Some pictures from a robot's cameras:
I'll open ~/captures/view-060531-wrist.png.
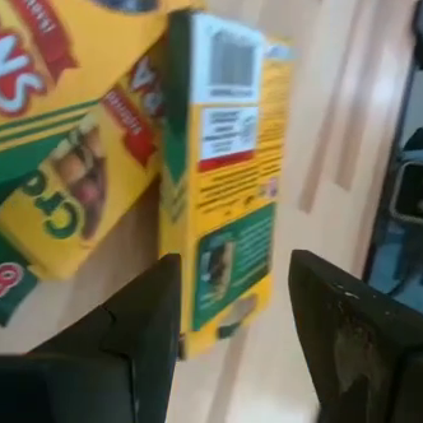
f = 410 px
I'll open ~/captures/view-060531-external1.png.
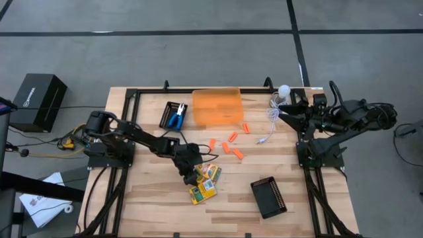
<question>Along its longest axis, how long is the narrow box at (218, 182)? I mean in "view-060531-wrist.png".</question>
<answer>11.5 cm</answer>
